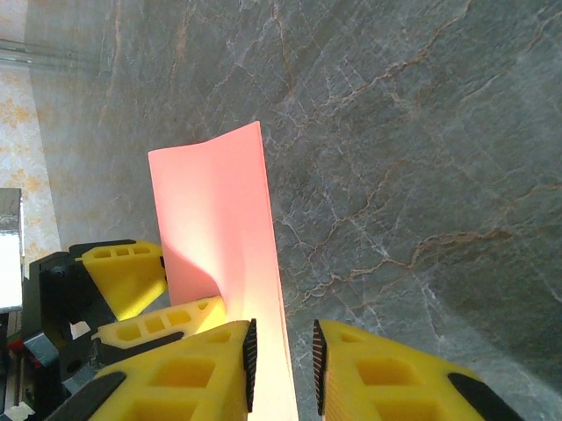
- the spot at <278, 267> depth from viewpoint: 158 mm
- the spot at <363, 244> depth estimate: 122 mm
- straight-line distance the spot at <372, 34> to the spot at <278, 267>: 101 mm
